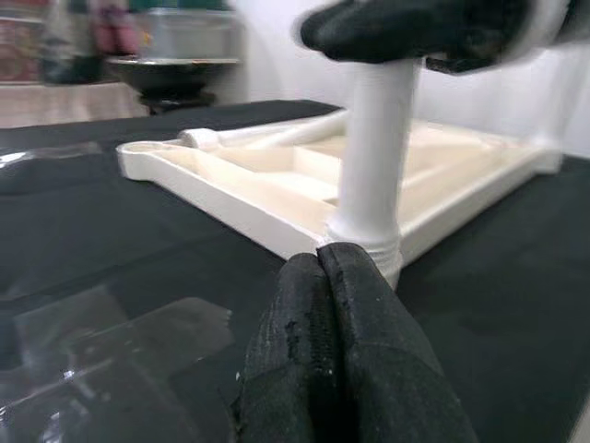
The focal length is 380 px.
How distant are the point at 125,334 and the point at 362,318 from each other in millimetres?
201

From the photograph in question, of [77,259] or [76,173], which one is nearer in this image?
[77,259]

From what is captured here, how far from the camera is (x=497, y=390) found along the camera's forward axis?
198 millimetres

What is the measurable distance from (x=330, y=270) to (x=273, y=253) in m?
0.230

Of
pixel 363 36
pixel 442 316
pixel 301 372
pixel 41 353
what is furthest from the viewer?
pixel 442 316

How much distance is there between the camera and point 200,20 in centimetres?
96.8

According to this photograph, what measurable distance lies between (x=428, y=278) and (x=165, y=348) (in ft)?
0.634

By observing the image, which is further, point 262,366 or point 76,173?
point 76,173

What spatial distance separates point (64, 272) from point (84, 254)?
28mm

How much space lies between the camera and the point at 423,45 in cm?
17.2

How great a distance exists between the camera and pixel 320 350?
6.2cm

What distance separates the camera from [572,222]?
0.394m

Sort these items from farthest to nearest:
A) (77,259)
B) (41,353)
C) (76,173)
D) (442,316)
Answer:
(76,173)
(77,259)
(442,316)
(41,353)

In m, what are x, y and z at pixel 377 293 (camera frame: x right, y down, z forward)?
(0.015, 0.013, 0.071)

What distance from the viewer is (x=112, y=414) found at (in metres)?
0.176

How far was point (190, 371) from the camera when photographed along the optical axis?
0.201m

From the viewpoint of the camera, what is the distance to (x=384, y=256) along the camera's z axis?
9.10 inches

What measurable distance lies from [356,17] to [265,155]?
303 mm

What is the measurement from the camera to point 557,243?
35.3 centimetres

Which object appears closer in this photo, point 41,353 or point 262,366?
point 262,366

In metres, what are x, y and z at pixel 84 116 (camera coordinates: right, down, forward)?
(-0.629, -0.315, 1.095)

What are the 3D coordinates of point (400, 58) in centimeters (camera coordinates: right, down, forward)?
(4.9, -7.9, 17.9)

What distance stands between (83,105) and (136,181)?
817mm
